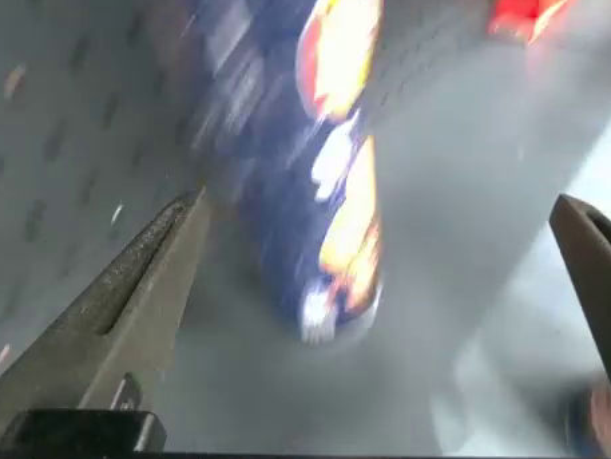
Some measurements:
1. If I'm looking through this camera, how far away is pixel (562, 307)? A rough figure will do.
approx. 22 centimeters
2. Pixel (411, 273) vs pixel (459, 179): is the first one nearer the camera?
yes
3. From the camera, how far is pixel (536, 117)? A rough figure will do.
approx. 33 centimeters
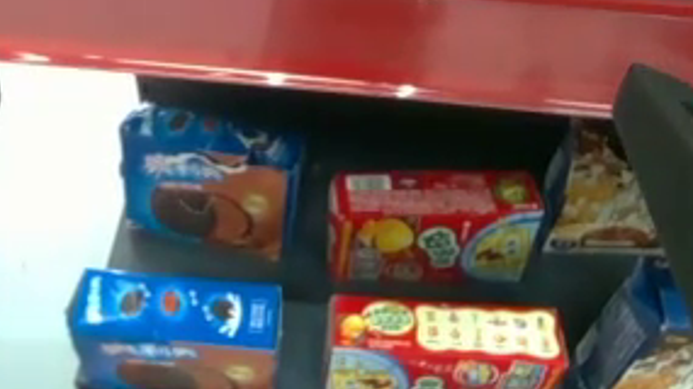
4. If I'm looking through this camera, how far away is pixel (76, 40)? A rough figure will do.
approx. 26 centimeters
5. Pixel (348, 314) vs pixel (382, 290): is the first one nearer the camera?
yes
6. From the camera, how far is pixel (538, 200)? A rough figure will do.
approx. 58 centimeters
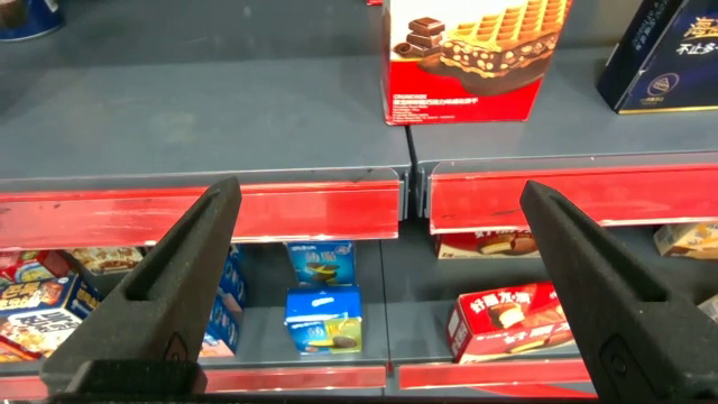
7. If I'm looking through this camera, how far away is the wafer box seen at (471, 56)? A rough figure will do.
approx. 20 centimeters
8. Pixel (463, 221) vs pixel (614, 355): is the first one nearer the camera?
no
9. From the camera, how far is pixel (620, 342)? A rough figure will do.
approx. 8 centimeters
